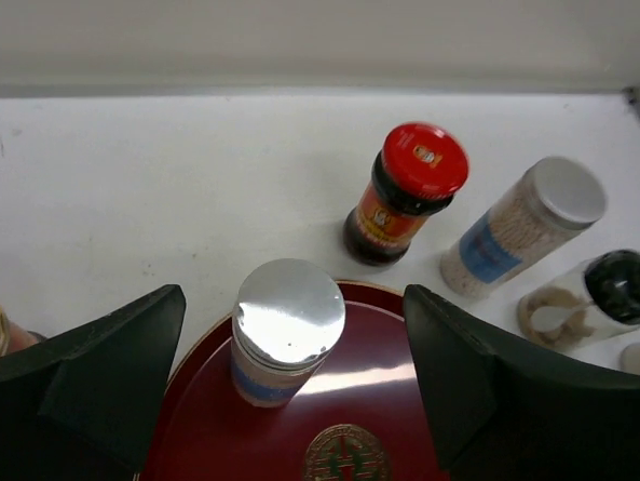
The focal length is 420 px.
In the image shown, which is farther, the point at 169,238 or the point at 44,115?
the point at 44,115

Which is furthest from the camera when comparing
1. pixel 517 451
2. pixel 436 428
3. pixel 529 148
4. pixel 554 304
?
pixel 529 148

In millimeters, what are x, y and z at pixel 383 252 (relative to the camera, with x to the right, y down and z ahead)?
(57, 11, 383)

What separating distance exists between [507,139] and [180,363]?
46.7 centimetres

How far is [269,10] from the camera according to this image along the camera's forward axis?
0.441 meters

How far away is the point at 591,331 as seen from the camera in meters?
0.356

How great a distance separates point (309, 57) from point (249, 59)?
0.072 m

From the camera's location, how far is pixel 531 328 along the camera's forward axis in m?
0.401

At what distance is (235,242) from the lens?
0.394 meters

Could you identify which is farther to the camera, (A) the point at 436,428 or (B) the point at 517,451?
(A) the point at 436,428

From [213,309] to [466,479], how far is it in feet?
0.963

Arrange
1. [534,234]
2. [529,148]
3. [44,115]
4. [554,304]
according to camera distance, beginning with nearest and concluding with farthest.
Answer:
[534,234]
[554,304]
[44,115]
[529,148]

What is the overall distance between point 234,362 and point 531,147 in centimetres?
46.8

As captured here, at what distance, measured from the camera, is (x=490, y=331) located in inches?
3.87

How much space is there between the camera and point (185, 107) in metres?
0.460

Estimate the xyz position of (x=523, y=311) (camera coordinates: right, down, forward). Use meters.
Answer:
(0.198, 0.069, 0.413)

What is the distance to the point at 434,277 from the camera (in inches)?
16.58

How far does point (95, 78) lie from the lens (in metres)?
0.463

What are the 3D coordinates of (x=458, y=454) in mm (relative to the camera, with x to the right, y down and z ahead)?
(33, 51, 99)

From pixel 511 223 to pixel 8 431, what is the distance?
0.331 metres

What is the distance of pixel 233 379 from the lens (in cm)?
32.4

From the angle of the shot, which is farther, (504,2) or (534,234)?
(504,2)

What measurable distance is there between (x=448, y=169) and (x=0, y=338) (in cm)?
30.0
